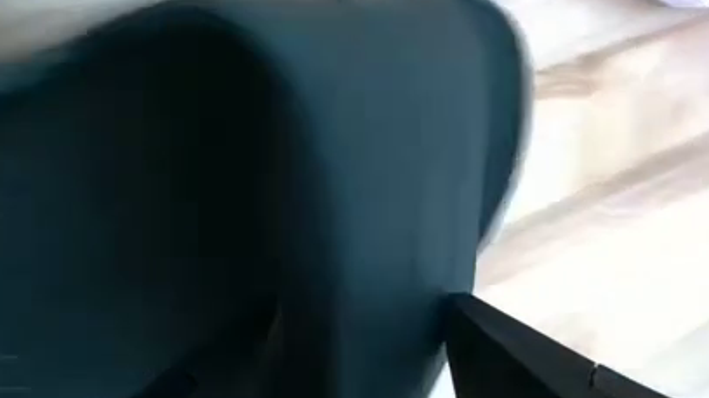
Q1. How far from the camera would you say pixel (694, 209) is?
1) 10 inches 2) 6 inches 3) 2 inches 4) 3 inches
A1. 1

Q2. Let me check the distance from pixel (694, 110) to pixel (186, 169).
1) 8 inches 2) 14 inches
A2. 1

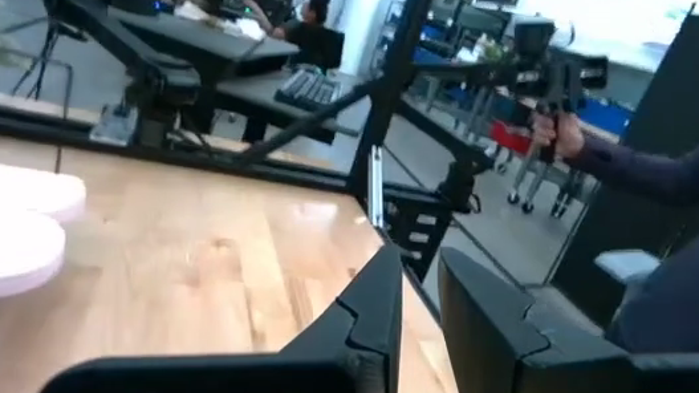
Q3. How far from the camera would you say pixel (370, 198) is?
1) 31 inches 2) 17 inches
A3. 1

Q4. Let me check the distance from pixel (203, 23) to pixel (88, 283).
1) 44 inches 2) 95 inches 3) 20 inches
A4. 1

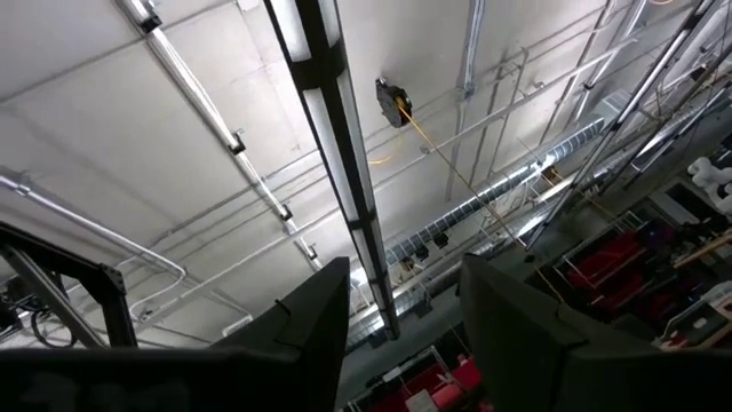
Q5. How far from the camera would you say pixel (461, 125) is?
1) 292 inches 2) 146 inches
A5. 2

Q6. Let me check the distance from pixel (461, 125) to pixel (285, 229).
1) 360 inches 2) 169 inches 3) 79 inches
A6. 3

